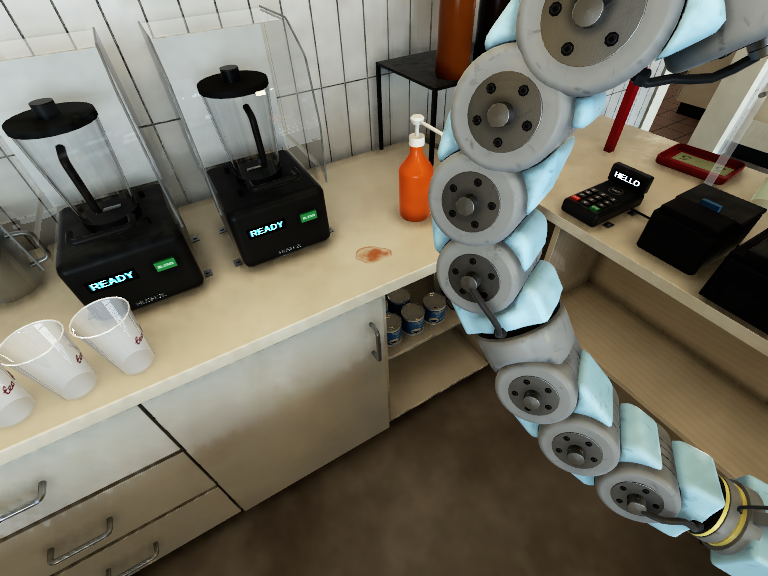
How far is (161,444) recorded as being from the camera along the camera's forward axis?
0.84 metres

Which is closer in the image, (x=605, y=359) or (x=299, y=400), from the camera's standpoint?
(x=299, y=400)

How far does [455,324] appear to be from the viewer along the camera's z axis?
1.28 metres

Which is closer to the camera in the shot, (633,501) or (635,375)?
(633,501)

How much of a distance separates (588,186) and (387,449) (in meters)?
1.14

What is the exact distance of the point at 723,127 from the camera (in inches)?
108.52

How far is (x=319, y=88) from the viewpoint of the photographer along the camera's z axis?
1.15m

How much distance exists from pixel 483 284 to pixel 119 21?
102.5 centimetres

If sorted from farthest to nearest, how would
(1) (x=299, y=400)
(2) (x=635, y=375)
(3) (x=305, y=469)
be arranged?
(3) (x=305, y=469) → (2) (x=635, y=375) → (1) (x=299, y=400)

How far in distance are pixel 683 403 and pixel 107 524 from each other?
58.99 inches

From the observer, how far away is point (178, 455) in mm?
894

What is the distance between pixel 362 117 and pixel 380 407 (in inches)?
38.20

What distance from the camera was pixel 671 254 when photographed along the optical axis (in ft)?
2.84

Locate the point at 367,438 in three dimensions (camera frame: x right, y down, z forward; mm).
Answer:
(-59, 541, 1372)

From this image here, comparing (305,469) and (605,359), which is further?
(305,469)

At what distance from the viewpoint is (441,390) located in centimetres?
150.5

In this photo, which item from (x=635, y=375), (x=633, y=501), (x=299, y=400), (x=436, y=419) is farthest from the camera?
(x=436, y=419)

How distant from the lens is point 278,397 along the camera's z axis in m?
0.95

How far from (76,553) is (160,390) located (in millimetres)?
501

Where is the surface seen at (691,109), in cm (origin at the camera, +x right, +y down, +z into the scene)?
(283.6, -164.6, 351.7)

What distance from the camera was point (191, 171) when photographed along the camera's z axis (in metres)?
1.10

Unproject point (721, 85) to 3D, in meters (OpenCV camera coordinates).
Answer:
(2.370, -1.422, 2.678)

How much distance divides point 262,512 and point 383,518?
0.42m
